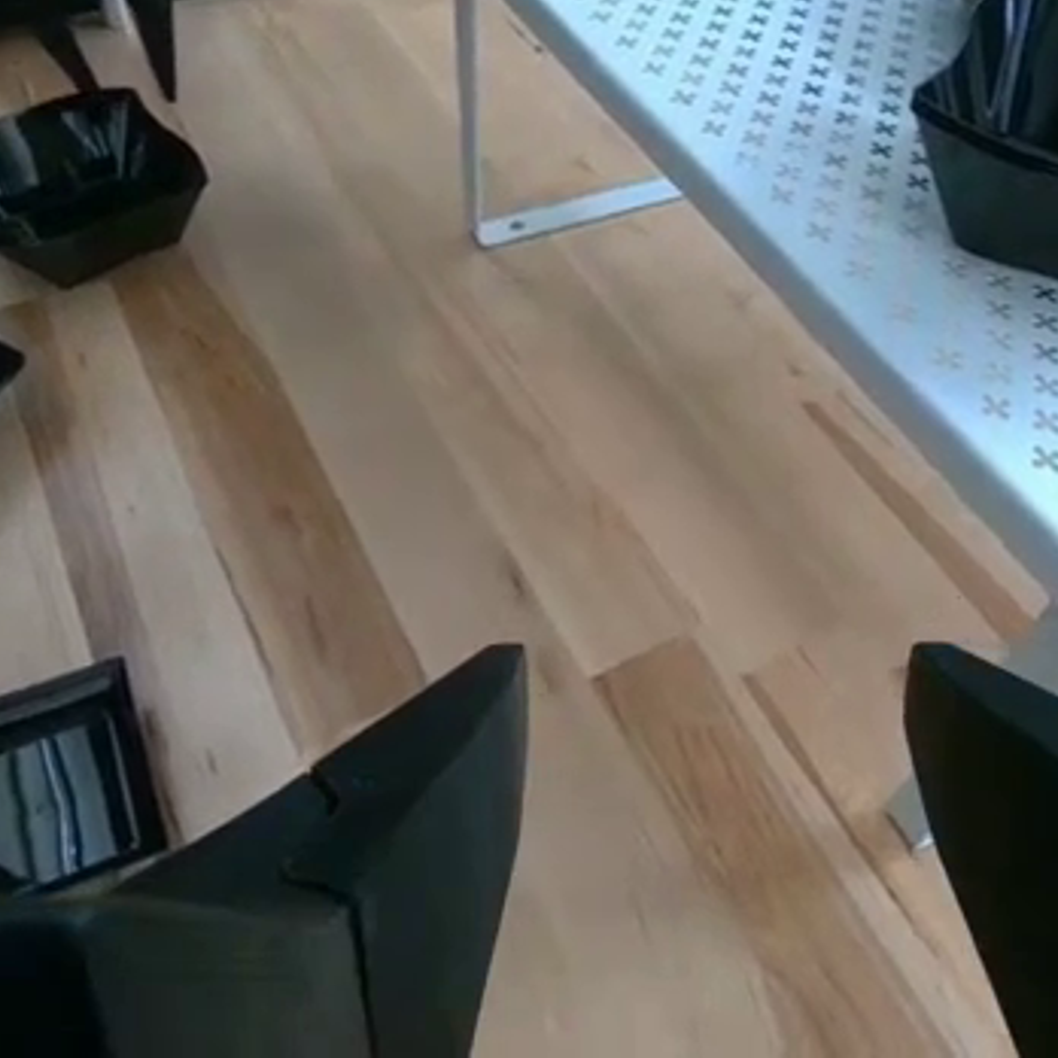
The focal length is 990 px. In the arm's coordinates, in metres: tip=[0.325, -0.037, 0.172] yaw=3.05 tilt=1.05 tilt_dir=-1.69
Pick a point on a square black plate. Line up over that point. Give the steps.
Square black plate: at (22, 810)
Where the gripper would land: (644, 1040)
Error right in the image ≈ -0.170 m
Error up in the image ≈ 0.051 m
Image right, in the arm's axes = (cos(yaw), sin(yaw)) = (cos(3.05), sin(3.05)) = (-0.996, 0.091)
Image up, in the arm's axes = (-sin(yaw), cos(yaw)) = (-0.091, -0.996)
Move = error right × image right + error up × image up = -0.170 × (-0.996, 0.091) + 0.051 × (-0.091, -0.996) = (0.165, -0.066) m
New position = tip + move = (0.325, -0.037) + (0.165, -0.066) = (0.490, -0.103) m
Distance to move = √(0.165² + (-0.066)²) = 0.178 m
Already lined up (within 0.02 m)? 0.178 ≥ 0.02, so no
